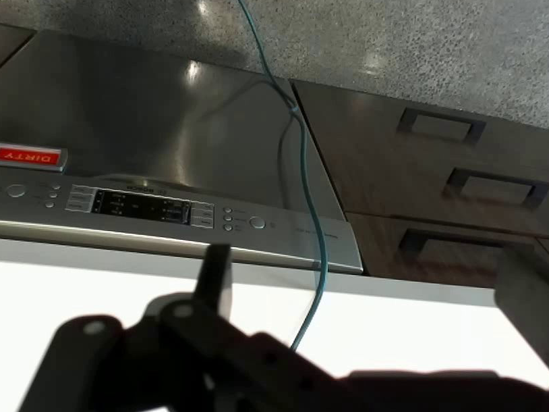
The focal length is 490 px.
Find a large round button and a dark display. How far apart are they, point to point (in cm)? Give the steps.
Large round button: pixel (15, 190), depth ≈ 59.5 cm
Dark display: pixel (118, 204), depth ≈ 61.9 cm
Gap in the image plane ≈ 11.7 cm
Depth gap = 61.9 − 59.5 = 2.4 cm
Total distance = √(gap in the image plane² + depth gap²) = √(11.7² + 2.4²) = 11.9 cm
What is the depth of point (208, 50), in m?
1.26
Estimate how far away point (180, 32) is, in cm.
122.9
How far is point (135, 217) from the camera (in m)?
0.61
